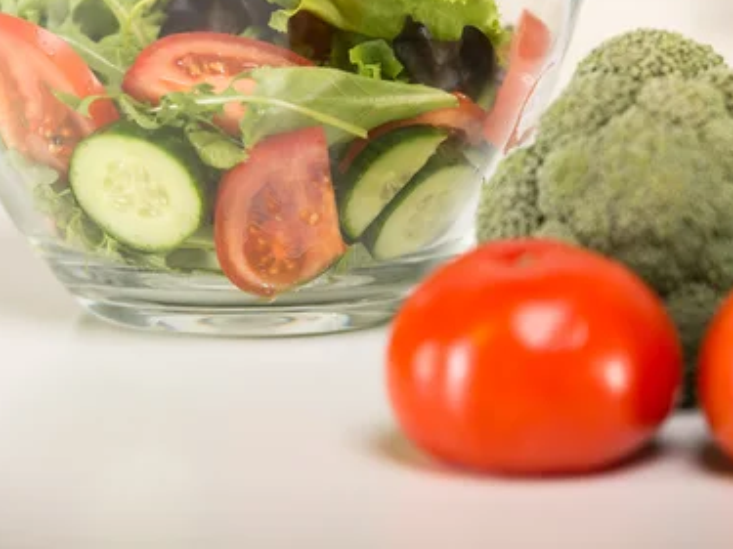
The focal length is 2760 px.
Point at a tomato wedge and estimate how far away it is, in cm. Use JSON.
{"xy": [204, 67], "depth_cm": 85.7}
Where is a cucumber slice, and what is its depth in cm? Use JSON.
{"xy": [137, 188], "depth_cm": 86.7}
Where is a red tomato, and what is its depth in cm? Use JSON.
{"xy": [532, 362], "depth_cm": 73.2}
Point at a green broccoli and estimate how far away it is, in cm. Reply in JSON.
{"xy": [673, 170], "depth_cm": 79.6}
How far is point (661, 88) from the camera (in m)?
0.813
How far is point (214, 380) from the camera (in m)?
0.850
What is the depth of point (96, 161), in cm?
87.2
